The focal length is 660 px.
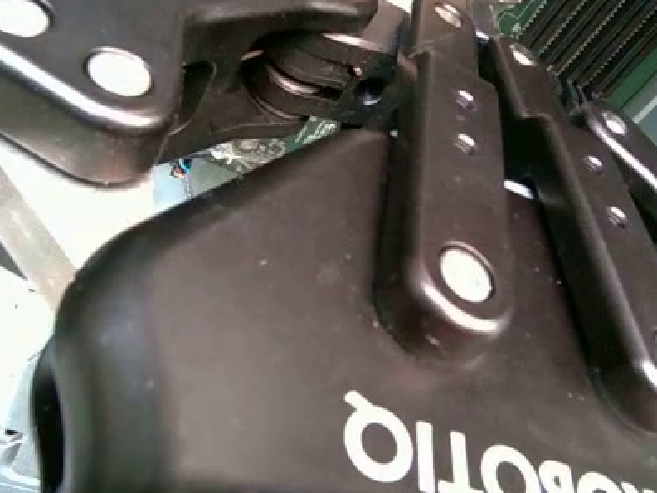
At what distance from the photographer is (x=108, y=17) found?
3.45 inches

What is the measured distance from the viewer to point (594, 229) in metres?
0.092

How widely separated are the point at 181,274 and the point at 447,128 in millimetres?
47

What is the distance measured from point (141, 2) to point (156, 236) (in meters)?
0.041

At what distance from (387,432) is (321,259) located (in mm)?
21

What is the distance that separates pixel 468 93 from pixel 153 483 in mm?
76

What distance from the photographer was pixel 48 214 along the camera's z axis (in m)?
0.081

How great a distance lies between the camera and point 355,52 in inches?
4.76

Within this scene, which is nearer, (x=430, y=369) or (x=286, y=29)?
(x=430, y=369)

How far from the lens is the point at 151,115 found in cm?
8.0

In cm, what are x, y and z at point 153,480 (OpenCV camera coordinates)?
(-1.4, 1.9, 5.7)

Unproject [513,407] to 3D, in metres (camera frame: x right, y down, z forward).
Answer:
(0.021, 0.018, 0.075)

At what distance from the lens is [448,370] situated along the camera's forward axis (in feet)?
0.245

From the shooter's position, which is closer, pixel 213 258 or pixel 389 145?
pixel 213 258

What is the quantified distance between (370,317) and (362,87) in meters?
0.066

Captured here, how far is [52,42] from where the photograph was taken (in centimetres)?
8.0

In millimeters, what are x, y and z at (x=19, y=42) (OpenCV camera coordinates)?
(-37, -24, 78)

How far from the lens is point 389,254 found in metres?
0.078

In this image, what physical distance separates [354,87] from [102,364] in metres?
0.081

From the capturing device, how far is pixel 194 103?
0.112m
